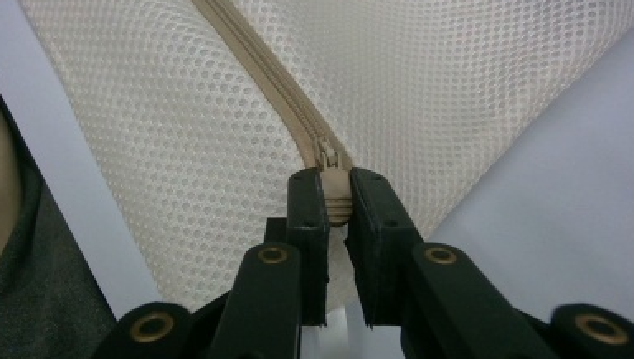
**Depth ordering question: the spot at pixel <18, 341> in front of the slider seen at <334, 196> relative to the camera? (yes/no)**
No.

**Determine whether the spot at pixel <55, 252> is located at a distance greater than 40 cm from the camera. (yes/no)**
No.

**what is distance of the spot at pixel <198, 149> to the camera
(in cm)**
11.9

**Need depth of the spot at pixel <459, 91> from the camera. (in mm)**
174

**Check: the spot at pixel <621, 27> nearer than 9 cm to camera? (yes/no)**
No.

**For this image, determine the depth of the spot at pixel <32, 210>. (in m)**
0.216

